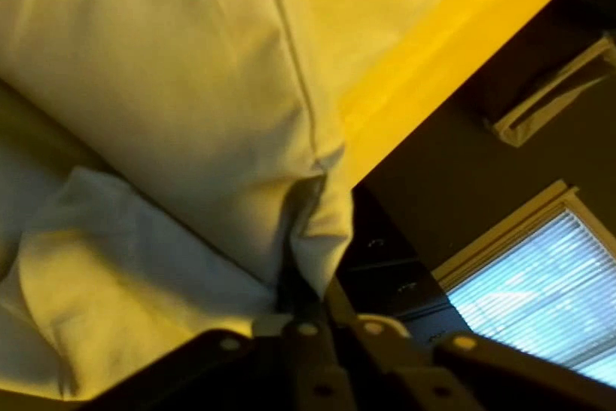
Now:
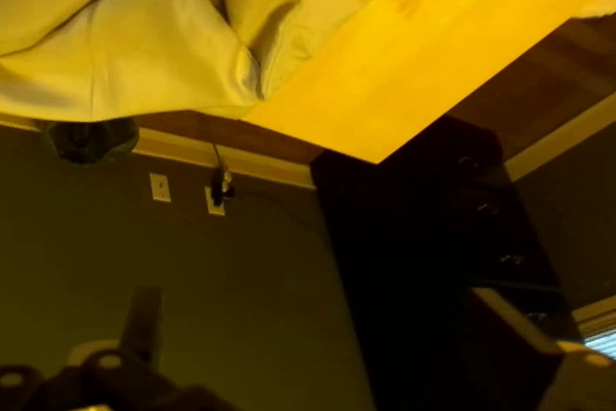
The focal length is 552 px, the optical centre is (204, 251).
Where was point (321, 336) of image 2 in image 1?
hidden
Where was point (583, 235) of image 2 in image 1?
[420, 210]
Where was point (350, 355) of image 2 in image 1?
hidden
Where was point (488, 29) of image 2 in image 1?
[382, 127]
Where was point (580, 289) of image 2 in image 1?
[429, 256]
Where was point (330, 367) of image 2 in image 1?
hidden
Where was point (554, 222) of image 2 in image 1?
[395, 203]
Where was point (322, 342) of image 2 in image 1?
hidden
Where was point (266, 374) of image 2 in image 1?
hidden
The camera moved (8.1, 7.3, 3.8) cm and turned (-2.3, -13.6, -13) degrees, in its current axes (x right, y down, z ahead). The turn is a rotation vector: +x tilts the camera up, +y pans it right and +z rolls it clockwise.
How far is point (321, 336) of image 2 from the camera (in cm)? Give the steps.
Match in image 1: hidden, so can't triangulate
Depth: about 193.0 cm
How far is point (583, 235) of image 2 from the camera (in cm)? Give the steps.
Match in image 1: (420, 210)
Lens distortion: small
With the camera's turn undone = (420, 210) rotated by (2.3, 13.6, 13) degrees = (597, 253)
Disparity in y = 253 - 235 = 18 px
Pixels from centre = 253 - 251 = 2 px
Depth = (focal length * move down - pixels from centre * move ahead) / disparity = (552 * 7.3 - 2 * 3.8) / 18 = (4029.6 - 7.6) / 18 = 4022 / 18 = 223.4 cm
